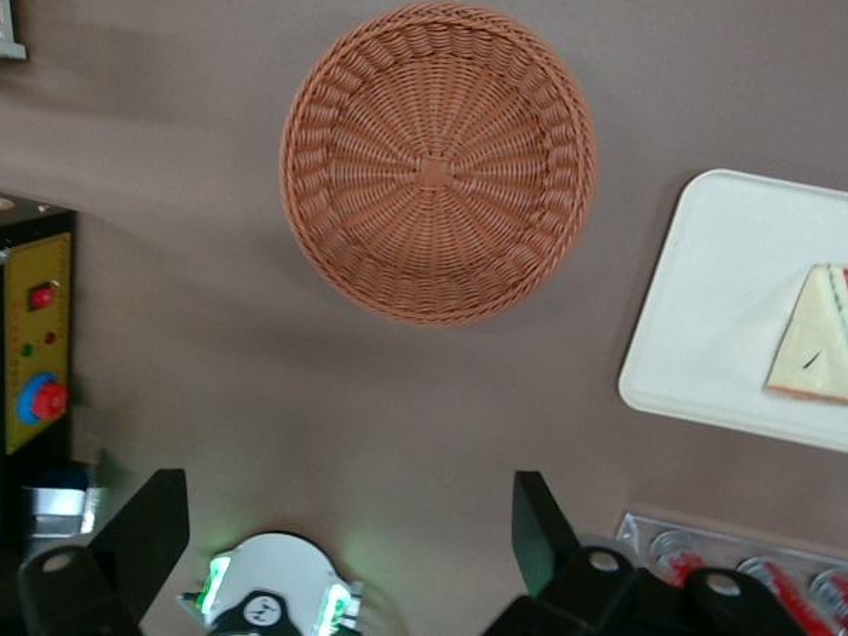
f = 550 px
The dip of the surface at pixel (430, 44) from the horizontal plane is 57°.
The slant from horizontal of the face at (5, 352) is 85°.
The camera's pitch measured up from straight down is 19°.
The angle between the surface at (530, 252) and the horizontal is 52°.
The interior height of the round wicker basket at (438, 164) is 2.0 inches.
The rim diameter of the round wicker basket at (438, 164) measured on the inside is 10.8 inches.
